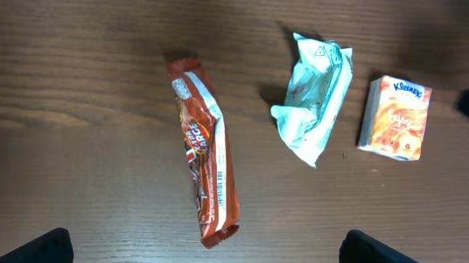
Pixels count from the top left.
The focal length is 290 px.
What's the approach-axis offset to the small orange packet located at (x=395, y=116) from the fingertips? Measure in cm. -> 18.7
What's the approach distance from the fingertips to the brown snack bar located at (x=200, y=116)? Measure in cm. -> 16.9
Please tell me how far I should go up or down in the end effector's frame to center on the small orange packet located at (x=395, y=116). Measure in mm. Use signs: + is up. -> -22
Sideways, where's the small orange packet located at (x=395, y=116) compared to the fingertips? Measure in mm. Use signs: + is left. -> -185
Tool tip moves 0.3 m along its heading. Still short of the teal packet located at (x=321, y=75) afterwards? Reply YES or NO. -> NO
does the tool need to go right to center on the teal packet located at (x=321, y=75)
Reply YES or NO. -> YES
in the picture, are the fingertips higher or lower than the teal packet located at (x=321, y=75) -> lower
